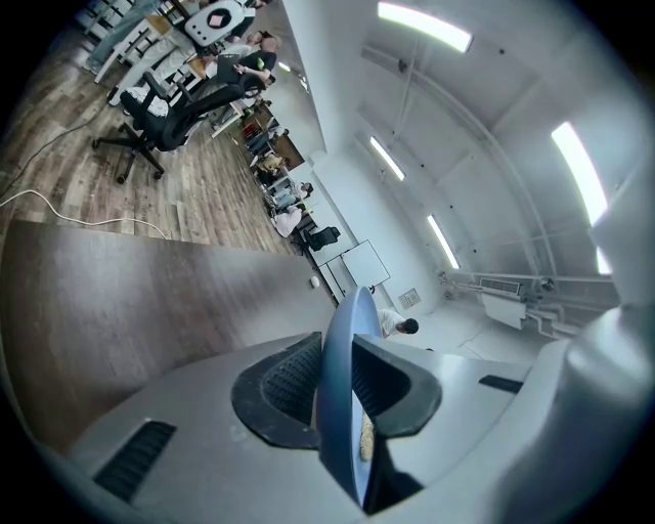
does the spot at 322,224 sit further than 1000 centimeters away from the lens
No.
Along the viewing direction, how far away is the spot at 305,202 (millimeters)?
~4409 millimeters.
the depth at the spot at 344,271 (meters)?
~4.118 meters.
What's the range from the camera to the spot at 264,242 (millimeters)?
~2334 millimeters.
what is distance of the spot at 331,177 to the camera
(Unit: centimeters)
~433.9 centimeters.
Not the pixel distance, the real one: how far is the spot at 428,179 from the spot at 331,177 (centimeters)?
~272.2 centimeters.
